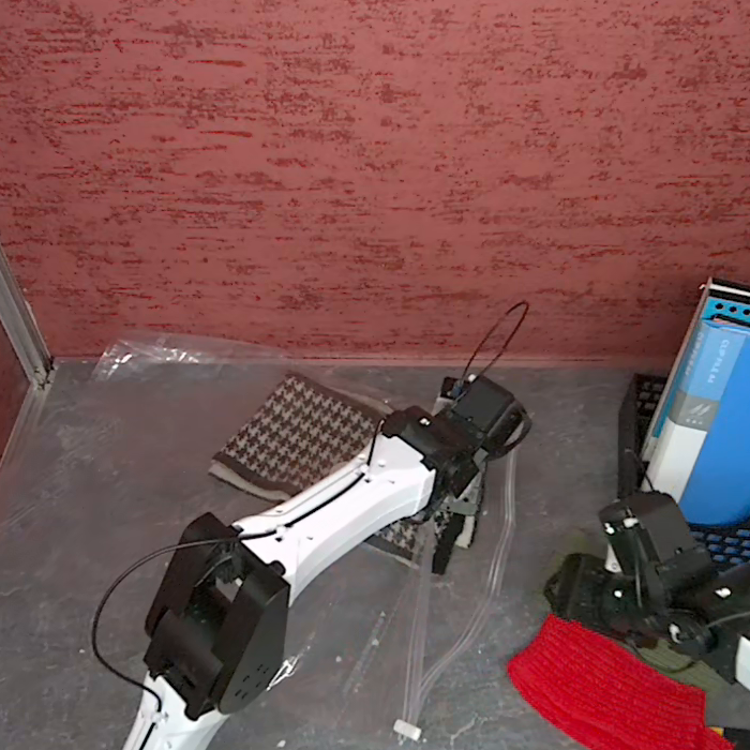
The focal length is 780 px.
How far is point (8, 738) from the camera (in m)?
0.861
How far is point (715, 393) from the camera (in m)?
0.878
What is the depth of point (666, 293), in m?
1.148
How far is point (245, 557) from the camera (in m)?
0.562
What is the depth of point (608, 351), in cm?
124.8
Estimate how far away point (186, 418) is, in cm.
115.0
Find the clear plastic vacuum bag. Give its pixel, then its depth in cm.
(165, 434), 112.0 cm
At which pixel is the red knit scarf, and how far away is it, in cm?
(650, 725), 85.2 cm
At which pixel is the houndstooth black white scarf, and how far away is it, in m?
(303, 430), 1.118 m
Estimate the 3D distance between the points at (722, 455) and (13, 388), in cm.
103.4
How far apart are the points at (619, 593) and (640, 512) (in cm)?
10.9
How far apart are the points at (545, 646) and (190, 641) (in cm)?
49.3
